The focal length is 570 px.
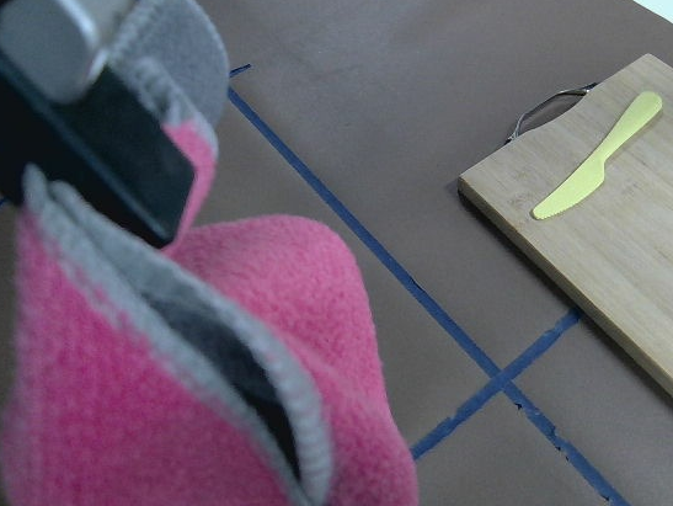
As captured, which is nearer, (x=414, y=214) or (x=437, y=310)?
(x=437, y=310)

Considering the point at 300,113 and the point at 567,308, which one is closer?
the point at 567,308

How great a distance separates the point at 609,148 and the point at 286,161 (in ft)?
0.924

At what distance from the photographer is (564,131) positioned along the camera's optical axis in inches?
19.55

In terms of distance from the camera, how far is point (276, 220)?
6.50 inches

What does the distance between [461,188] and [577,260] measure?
0.364 feet

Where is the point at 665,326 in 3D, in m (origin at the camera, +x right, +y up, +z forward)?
(0.234, -0.053, 0.404)

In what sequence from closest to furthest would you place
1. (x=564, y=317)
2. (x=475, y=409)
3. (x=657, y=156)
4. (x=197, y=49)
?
(x=197, y=49)
(x=475, y=409)
(x=564, y=317)
(x=657, y=156)

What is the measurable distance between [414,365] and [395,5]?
408mm

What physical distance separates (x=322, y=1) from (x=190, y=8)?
53.2 centimetres

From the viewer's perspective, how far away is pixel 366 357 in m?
0.164

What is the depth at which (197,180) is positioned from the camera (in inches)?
5.63

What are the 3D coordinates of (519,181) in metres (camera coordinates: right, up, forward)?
(0.153, 0.060, 0.474)

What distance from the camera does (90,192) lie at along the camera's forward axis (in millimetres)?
123

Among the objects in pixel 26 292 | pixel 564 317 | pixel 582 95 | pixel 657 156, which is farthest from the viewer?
pixel 582 95

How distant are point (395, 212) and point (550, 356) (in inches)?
6.65

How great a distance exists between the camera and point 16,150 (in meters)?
0.119

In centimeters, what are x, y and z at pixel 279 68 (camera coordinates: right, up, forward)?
(-5.8, 19.1, 58.7)

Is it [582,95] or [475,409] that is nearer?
[475,409]

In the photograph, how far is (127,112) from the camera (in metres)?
0.131

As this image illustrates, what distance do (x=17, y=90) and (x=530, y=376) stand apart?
0.377 meters

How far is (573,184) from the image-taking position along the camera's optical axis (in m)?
0.467

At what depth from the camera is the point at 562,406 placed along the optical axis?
1.299ft
